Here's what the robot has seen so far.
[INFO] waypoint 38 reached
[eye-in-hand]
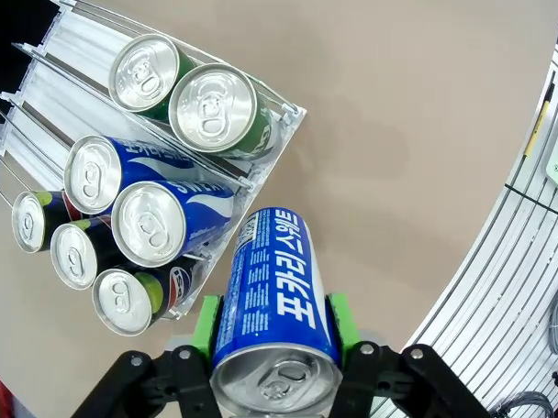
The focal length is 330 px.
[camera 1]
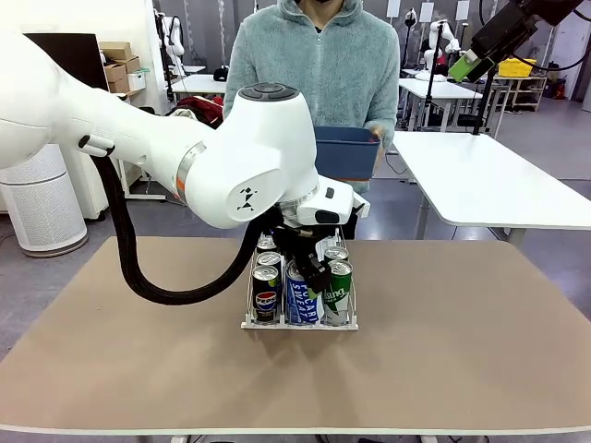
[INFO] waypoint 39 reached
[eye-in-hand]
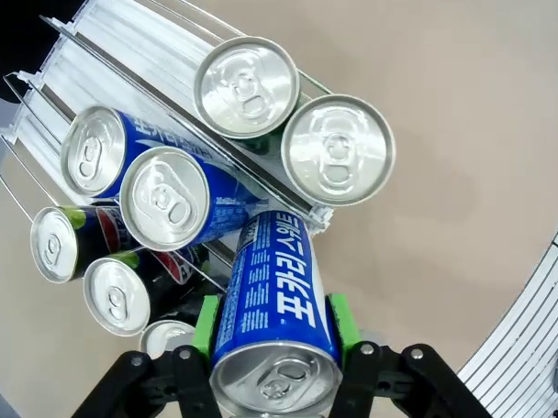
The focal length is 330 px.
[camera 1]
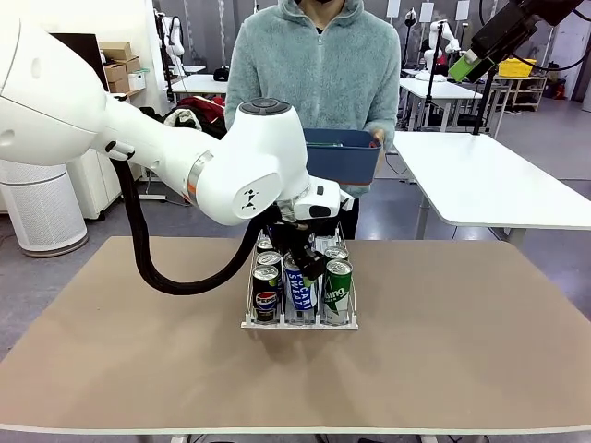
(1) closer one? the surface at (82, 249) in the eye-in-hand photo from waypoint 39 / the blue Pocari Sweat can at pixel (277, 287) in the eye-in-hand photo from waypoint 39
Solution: blue Pocari Sweat can at pixel (277, 287) in the eye-in-hand photo from waypoint 39
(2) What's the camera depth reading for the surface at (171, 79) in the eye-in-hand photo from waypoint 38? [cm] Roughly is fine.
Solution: 18
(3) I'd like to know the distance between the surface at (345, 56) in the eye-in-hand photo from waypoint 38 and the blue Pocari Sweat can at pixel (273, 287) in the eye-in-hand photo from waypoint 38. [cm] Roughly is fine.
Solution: 26
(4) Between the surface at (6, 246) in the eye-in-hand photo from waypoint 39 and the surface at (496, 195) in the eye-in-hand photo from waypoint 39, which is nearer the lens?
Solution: surface at (496, 195) in the eye-in-hand photo from waypoint 39
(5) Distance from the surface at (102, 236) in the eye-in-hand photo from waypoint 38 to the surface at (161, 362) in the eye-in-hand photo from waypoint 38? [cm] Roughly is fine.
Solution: 16
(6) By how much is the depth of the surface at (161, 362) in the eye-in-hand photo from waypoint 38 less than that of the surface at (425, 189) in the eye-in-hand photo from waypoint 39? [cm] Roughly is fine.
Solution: 18
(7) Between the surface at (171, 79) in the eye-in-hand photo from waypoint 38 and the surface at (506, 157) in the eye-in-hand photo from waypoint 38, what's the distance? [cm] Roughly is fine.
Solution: 33
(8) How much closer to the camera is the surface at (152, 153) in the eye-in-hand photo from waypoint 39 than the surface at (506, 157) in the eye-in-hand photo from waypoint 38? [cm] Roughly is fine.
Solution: 13
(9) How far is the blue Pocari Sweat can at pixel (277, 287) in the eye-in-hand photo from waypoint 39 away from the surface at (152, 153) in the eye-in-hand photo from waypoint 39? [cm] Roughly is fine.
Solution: 9
